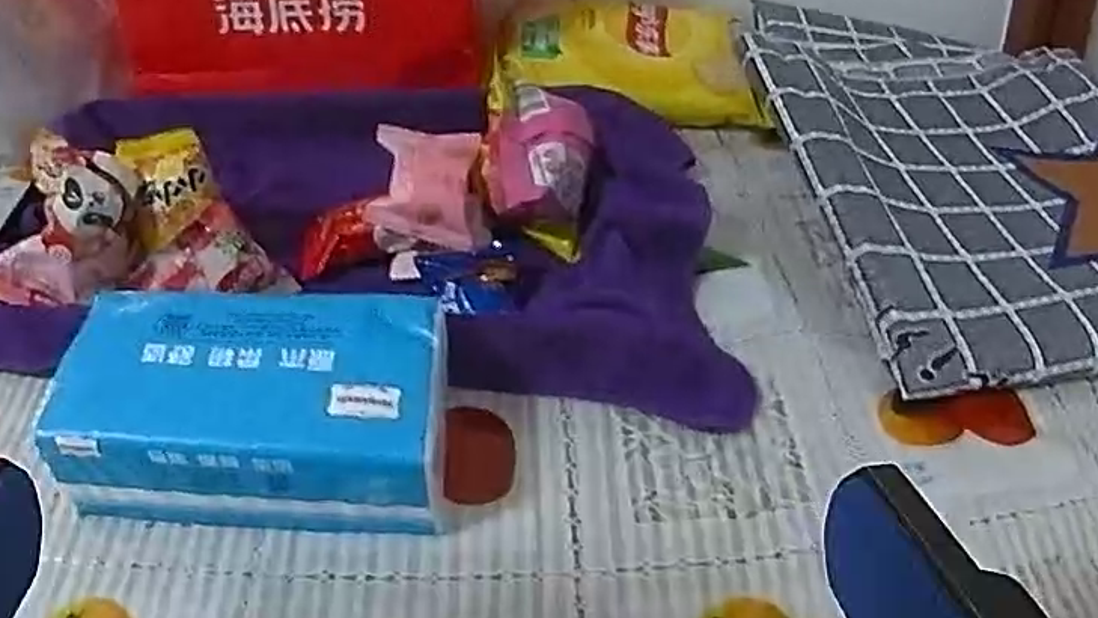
**Once the photo is flipped left to right, which side of the frame holds the blue tissue pack, right or left?**
Right.

**Moving the yellow chip bag at (176, 178) away from the photo's centre by pushing: which side is the pusher on, left or right?**
Right.

